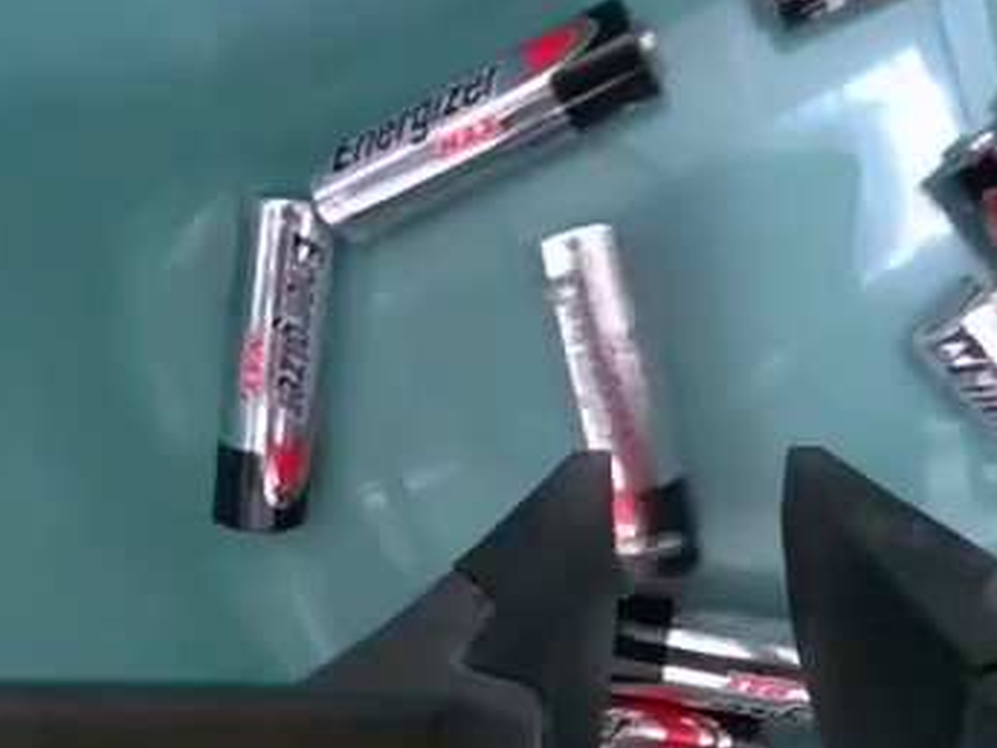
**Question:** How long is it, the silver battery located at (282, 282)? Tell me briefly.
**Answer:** I'd say 49 mm.

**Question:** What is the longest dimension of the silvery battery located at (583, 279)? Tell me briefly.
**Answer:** Estimated 50 mm.

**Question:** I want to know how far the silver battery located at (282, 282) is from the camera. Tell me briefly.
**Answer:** 134 mm.

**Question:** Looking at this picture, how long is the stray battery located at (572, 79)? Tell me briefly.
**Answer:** Best guess, 51 mm.

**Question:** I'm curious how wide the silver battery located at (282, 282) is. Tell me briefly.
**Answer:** I'd say 12 mm.

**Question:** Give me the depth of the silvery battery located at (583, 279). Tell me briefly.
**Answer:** Looks like 130 mm.

